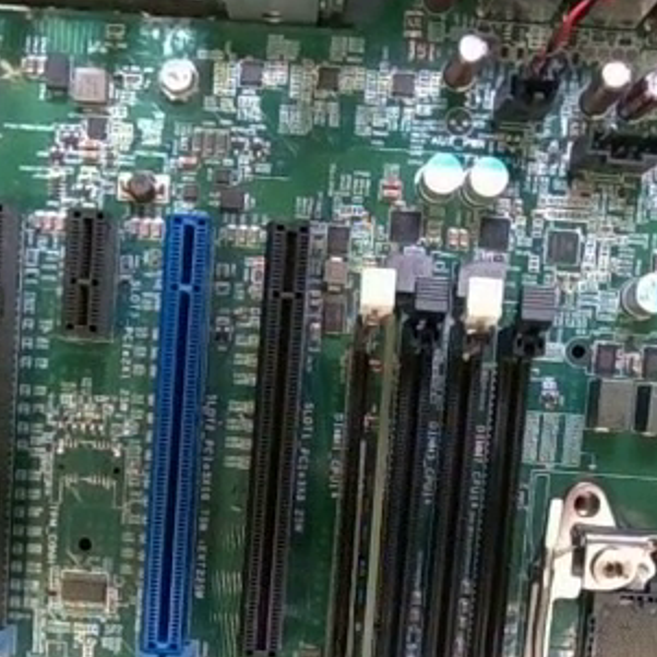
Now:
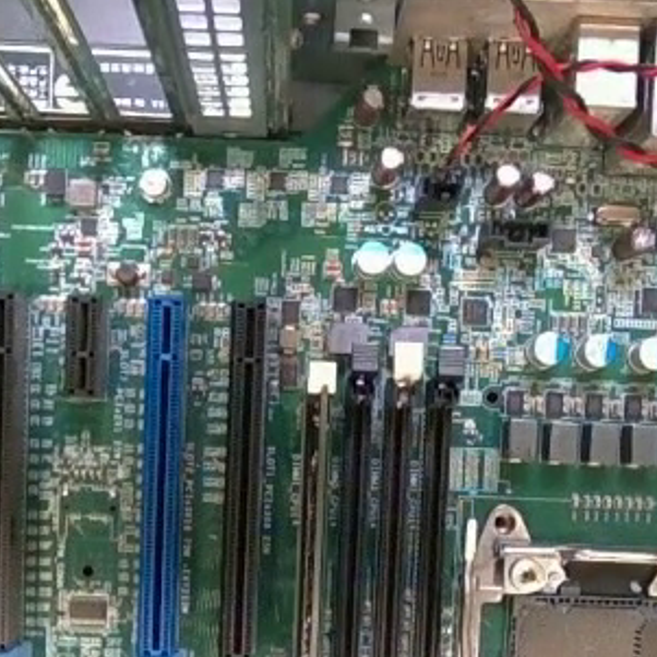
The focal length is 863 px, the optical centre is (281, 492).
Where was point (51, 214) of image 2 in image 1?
[51, 111]
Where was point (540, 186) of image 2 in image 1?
[654, 89]
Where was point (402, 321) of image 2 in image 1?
[474, 256]
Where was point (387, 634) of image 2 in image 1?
[440, 631]
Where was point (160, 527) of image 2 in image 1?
[172, 494]
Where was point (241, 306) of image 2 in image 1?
[279, 229]
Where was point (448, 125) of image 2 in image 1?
[540, 14]
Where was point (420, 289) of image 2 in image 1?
[496, 216]
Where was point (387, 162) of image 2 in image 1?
[467, 54]
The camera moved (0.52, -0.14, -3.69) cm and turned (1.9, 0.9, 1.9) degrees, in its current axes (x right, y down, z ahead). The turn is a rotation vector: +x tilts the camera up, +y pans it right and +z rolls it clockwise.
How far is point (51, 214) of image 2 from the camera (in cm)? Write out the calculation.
Match in image 1: (51, 111)
Lens distortion: small
With the camera's turn undone = (51, 111) rotated by (-1.9, -0.9, -1.9) degrees = (28, 151)
Disparity in y = 151 - 214 = -63 px
Pixels from centre = 151 - 492 = -341 px
Depth = (focal length × move down - pixels from centre × move ahead) / disparity = (863 × (-0.14) - (-341) × (-3.69)) / (-63) = (-120.82 - 1258.29) / (-63) = -1379.11 / (-63) = 21.9 cm
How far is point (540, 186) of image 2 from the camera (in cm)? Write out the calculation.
Match in image 1: (654, 89)
Lens distortion: small
With the camera's turn undone = (654, 89) rotated by (-1.9, -0.9, -1.9) degrees = (620, 114)
Disparity in x = 620 - 540 = 80 px
Pixels from centre = 620 - 281 = 339 px
Depth = (focal length × move right - pixels from centre × move ahead) / disparity = (863 × 0.52 - 339 × (-3.69)) / 80 = (448.76 - (-1250.91)) / 80 = 1699.67 / 80 = 21.2 cm
